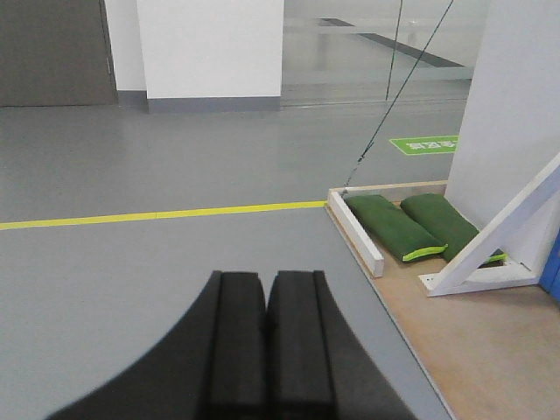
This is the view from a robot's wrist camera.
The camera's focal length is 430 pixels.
### When you look at this photo, can you tell me which of the two, the spot at pixel (488, 201) or the spot at pixel (406, 390), is positioned farther away from the camera that took it?
(1) the spot at pixel (406, 390)
(2) the spot at pixel (488, 201)
(2)

### Which is nearer to the camera, would you say: the spot at pixel (120, 132) or the spot at pixel (125, 402)?
(1) the spot at pixel (120, 132)
(2) the spot at pixel (125, 402)
(2)

### How far away from the viewer does the spot at pixel (24, 87) sit?
(1) 0.33 m
(2) 0.70 m
(3) 3.12 m
(4) 1.48 m
(3)

### Which of the spot at pixel (513, 373) and the spot at pixel (192, 395) is the camera farther from?
(1) the spot at pixel (192, 395)
(2) the spot at pixel (513, 373)
(2)

### Determine the distance from the spot at pixel (24, 87) to the spot at pixel (513, 373).
(1) 4.92 m
(2) 2.26 m
(3) 7.25 m
(4) 3.33 m
(4)

### What is the Euclidean distance between the spot at pixel (120, 132) and the spot at pixel (406, 390)?
(1) 2.27 m
(2) 1.50 m
(1)

